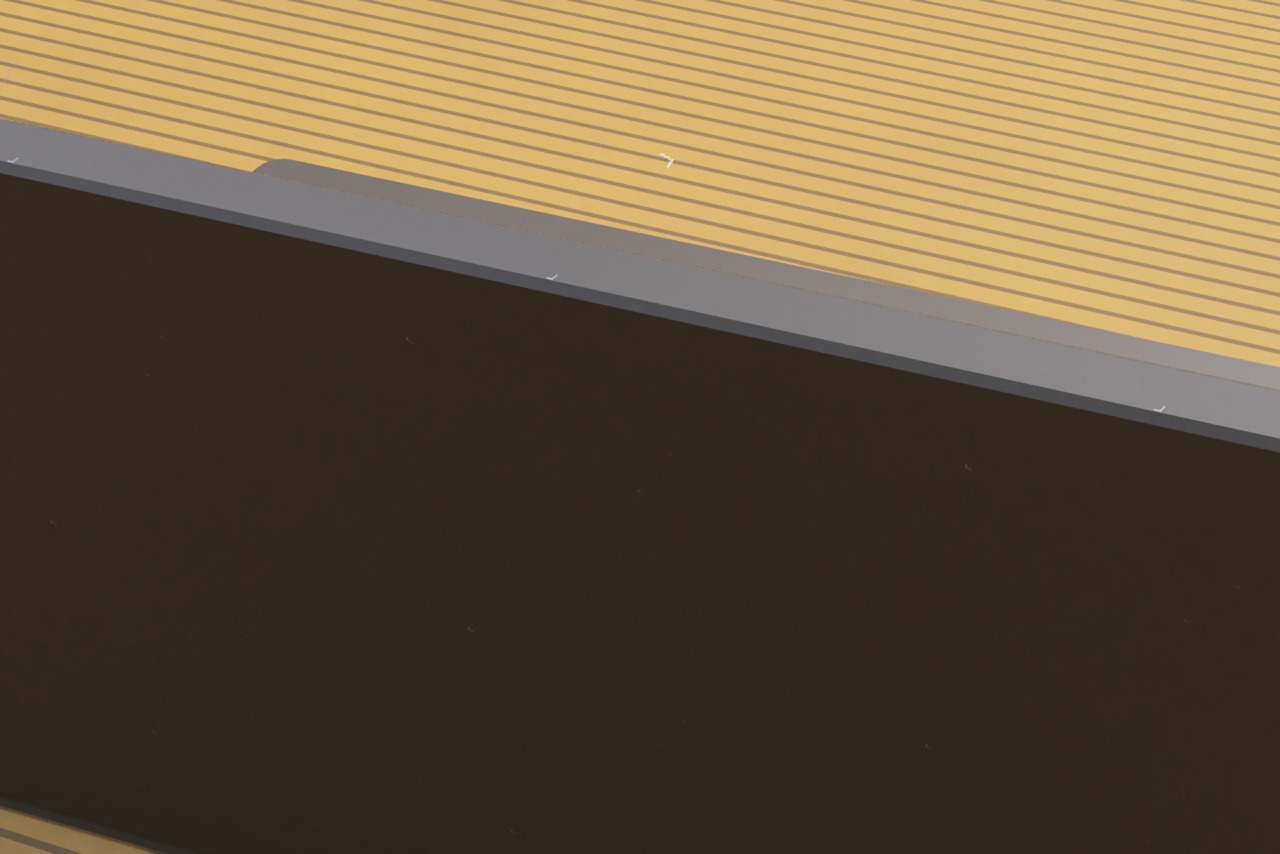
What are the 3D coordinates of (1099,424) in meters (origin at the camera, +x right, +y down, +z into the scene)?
(0.048, 0.000, 0.223)

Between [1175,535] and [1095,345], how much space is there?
1.003 feet

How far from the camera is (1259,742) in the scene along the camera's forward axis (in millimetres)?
263

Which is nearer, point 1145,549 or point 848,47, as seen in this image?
point 1145,549

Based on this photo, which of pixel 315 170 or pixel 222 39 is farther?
pixel 222 39

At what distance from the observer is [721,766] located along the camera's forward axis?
0.314 metres

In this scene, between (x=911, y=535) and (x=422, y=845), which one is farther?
(x=422, y=845)

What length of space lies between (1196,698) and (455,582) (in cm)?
10.0

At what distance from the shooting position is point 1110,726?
0.888 feet

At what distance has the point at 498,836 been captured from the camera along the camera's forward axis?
1.185 ft

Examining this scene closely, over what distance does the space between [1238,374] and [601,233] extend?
16.7 cm

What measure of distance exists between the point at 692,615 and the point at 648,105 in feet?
1.220

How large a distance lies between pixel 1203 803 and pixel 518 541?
9.6 cm

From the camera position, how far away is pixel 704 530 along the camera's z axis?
0.263 meters

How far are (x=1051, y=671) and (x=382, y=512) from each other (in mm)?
90

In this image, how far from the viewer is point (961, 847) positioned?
12.24 inches

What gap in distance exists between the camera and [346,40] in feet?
2.150

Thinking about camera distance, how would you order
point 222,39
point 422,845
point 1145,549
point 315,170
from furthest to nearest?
1. point 222,39
2. point 315,170
3. point 422,845
4. point 1145,549

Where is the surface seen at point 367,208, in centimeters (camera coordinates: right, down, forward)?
(-3.1, -2.5, 24.1)

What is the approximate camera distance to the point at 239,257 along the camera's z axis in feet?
0.810

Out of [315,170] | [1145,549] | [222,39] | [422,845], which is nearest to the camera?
[1145,549]

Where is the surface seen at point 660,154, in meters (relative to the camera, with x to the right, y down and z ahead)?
(0.006, -0.079, 0.613)

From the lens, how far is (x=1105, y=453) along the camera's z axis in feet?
0.742
